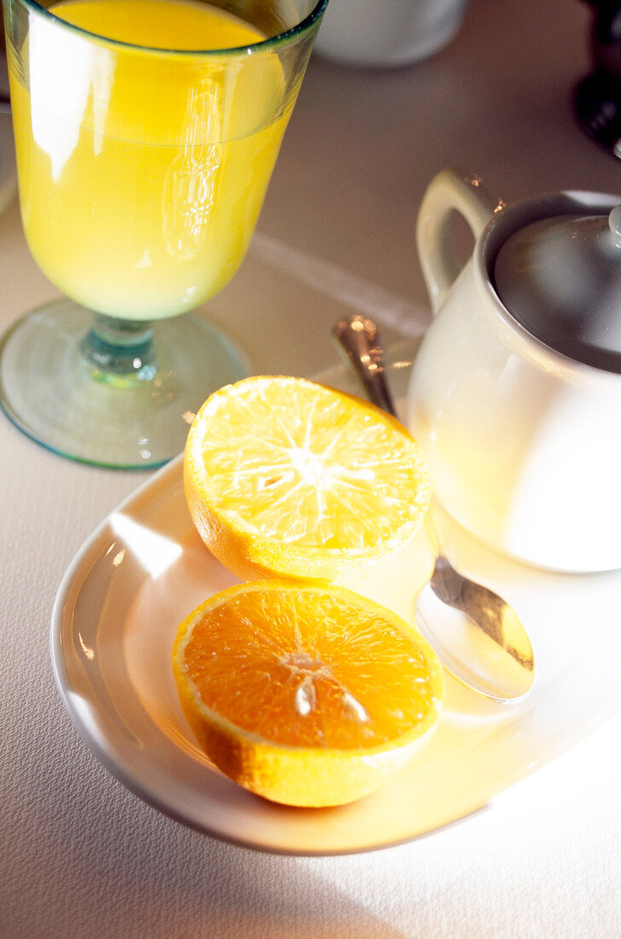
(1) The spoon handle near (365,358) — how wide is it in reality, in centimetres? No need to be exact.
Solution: 1 cm
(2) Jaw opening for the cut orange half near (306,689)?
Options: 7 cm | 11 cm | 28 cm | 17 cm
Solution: 7 cm
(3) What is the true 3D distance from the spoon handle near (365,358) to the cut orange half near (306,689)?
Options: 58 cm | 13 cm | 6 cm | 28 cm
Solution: 13 cm
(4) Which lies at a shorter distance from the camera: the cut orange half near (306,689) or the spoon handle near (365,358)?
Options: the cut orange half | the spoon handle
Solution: the cut orange half
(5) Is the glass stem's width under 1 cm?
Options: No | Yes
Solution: No
